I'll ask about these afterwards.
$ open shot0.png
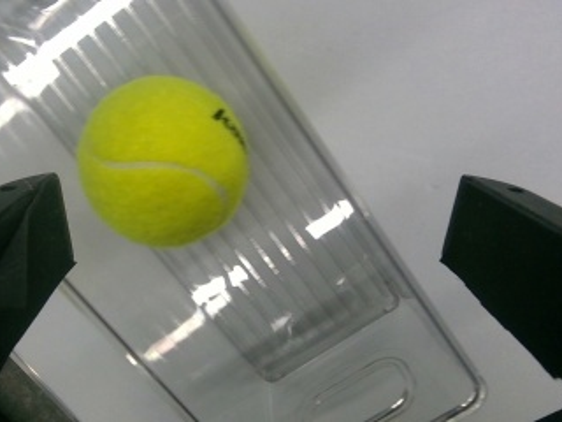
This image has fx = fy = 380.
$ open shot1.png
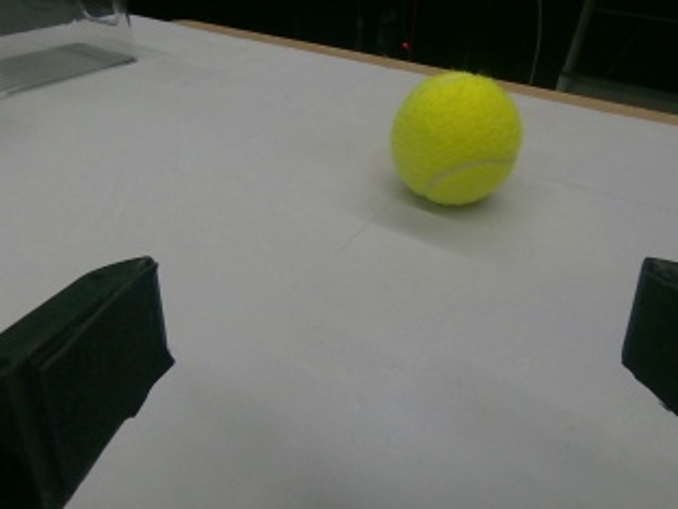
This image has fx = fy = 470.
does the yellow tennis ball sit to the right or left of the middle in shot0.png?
Left
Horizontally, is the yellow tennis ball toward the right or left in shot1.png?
Right
